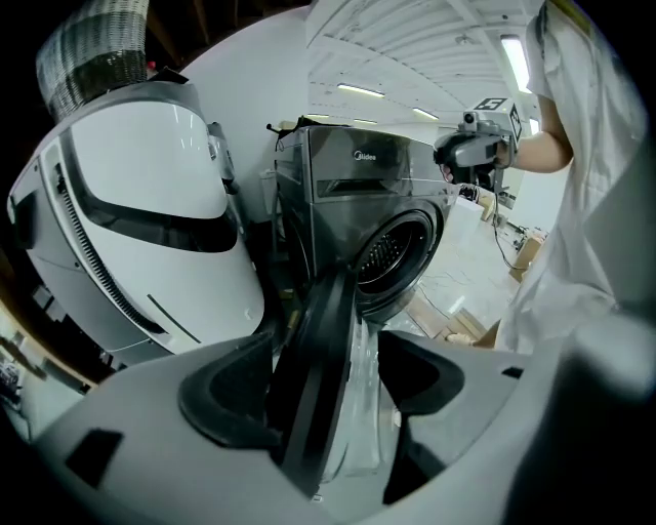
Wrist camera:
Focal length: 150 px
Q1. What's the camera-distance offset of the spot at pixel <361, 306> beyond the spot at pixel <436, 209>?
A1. 17.0 centimetres.

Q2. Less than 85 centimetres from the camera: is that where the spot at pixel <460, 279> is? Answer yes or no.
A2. No.

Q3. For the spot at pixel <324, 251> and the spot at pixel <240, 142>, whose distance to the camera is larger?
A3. The spot at pixel <240, 142>.

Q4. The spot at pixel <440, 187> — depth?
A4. 38.2 centimetres.

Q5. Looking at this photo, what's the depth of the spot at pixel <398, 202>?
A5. 35.2 centimetres.

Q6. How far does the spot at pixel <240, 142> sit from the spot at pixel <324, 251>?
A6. 153.1 centimetres.

